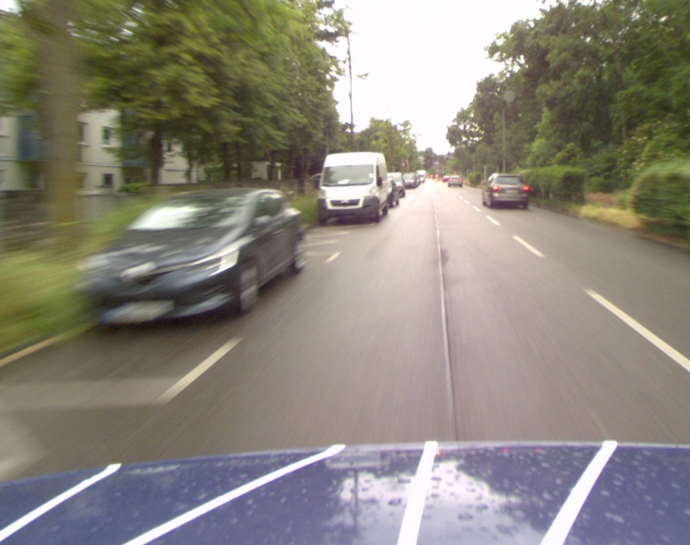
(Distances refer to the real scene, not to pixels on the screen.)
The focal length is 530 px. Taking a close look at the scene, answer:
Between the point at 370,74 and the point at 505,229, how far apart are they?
21.9m

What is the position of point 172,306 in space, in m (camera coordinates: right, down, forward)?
(-1.64, 0.29, 5.79)

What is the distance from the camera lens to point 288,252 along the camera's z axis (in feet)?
27.4

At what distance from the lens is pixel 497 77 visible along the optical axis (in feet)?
227

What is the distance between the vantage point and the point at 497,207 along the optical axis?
21075 millimetres

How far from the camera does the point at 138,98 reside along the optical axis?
15.1 m

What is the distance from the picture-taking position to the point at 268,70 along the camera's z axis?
2344cm

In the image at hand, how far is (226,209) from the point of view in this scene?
24.2 ft

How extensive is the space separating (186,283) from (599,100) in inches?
1603

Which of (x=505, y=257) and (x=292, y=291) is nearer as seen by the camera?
(x=292, y=291)

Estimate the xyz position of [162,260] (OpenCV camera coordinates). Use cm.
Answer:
(-185, -18, 606)

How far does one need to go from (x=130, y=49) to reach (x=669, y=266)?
14038 mm

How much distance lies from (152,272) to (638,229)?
11861 mm

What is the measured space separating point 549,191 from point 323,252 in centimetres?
1442

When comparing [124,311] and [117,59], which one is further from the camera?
[117,59]

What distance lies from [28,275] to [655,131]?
26.1 metres

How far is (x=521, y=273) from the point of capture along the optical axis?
27.4 ft

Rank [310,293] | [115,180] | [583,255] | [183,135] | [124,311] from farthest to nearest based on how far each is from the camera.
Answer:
[115,180]
[183,135]
[583,255]
[310,293]
[124,311]

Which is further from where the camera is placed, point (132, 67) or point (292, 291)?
point (132, 67)

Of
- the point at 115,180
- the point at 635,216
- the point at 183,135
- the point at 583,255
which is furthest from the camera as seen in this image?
the point at 115,180

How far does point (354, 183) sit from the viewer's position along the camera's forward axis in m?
17.9

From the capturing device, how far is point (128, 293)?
19.2ft

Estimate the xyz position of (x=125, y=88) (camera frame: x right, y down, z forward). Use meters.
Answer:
(-6.38, -5.56, 16.38)
